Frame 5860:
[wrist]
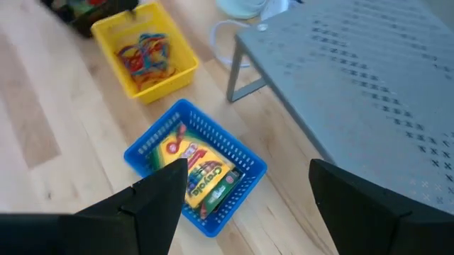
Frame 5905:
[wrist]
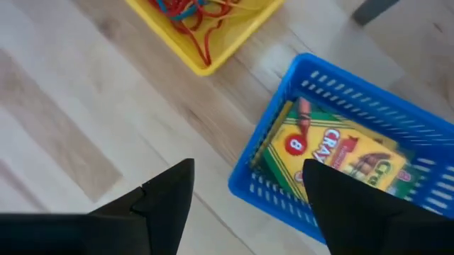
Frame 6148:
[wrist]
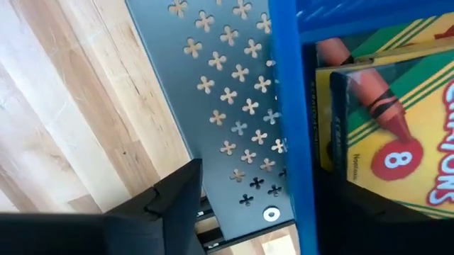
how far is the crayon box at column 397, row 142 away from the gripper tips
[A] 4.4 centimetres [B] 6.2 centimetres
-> B
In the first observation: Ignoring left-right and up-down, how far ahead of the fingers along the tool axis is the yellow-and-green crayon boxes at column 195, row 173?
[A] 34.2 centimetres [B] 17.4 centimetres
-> B
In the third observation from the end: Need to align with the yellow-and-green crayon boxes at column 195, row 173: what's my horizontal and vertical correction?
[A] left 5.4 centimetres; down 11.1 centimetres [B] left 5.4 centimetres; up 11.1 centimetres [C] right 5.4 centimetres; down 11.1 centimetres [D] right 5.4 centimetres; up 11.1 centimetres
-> A
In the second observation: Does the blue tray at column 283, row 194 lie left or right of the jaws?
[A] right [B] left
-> A
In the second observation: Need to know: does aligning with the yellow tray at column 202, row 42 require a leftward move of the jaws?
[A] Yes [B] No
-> A
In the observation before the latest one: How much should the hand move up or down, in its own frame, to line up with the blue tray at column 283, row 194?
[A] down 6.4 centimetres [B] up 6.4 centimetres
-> A
